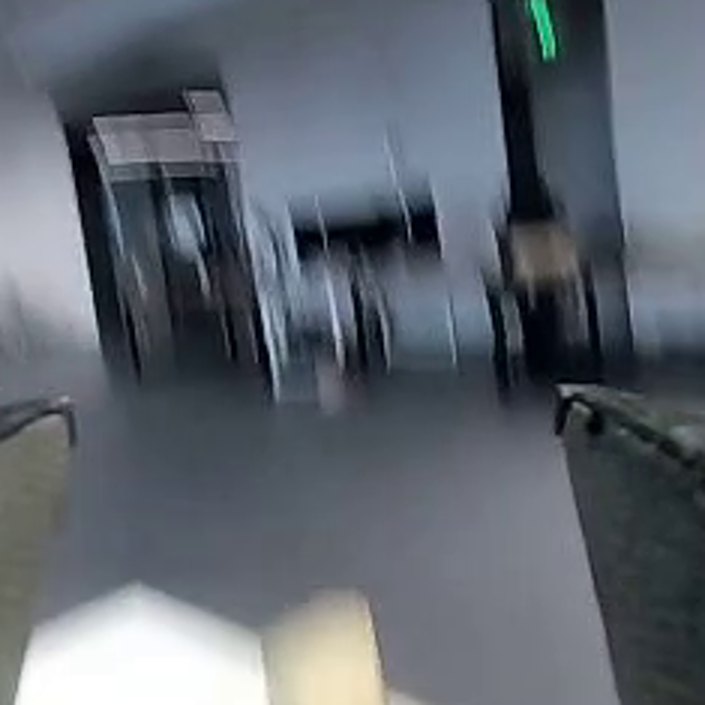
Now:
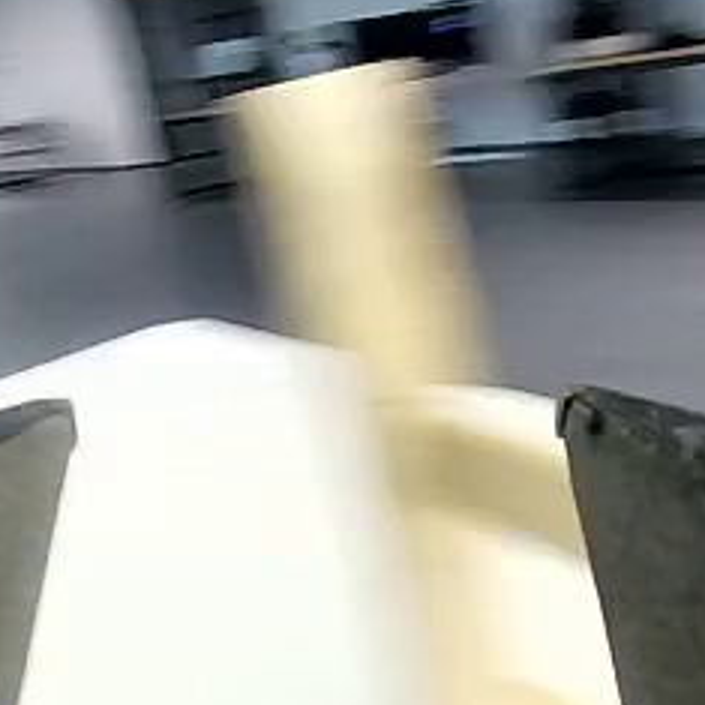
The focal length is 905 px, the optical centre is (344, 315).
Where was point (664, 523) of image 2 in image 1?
on the gripper
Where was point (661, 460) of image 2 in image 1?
on the gripper
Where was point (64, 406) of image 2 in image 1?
on the gripper
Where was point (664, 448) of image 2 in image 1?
on the gripper
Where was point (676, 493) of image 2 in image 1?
on the gripper
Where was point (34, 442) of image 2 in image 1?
on the gripper
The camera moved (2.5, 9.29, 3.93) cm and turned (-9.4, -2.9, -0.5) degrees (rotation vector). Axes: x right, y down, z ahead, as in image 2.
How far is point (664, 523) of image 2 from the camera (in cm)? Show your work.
Same point in image 1: it moves with the camera, so can't triangulate
Estimated depth ≈ 7.6 cm
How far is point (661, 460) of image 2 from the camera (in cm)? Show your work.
Same point in image 1: it moves with the camera, so can't triangulate
Estimated depth ≈ 7.7 cm
